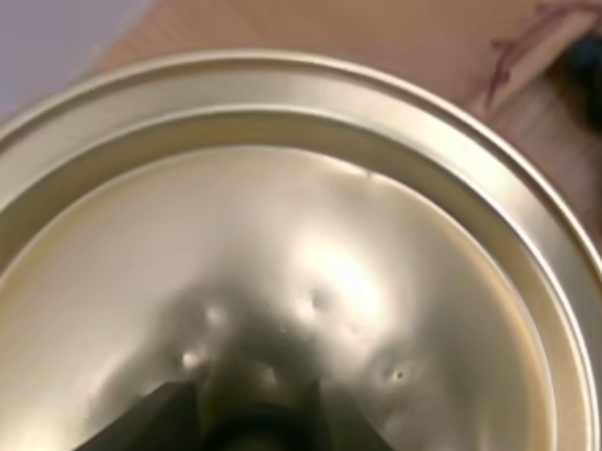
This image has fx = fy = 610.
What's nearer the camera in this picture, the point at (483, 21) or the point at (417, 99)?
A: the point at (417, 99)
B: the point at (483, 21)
A
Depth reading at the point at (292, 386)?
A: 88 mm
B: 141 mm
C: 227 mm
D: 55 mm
B
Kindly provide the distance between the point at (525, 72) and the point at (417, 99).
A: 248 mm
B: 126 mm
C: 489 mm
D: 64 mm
B
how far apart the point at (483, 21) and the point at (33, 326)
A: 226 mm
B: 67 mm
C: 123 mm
A
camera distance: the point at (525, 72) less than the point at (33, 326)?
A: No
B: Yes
A
